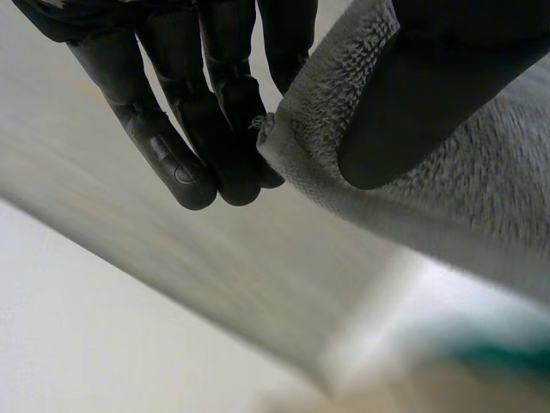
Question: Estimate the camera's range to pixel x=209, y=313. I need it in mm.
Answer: Looking through the camera, pixel x=209, y=313 is about 601 mm away.

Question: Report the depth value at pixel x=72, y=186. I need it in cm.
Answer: In camera coordinates, pixel x=72, y=186 has a depth of 53.0 cm.

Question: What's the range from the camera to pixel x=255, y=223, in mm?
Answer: From the viewpoint of this photo, pixel x=255, y=223 is 574 mm away.

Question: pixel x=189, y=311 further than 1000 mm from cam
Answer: nope

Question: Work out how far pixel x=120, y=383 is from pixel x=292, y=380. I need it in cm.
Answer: Between pixel x=120, y=383 and pixel x=292, y=380, the distance is 31.8 cm.

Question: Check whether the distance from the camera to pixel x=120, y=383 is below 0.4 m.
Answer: nope

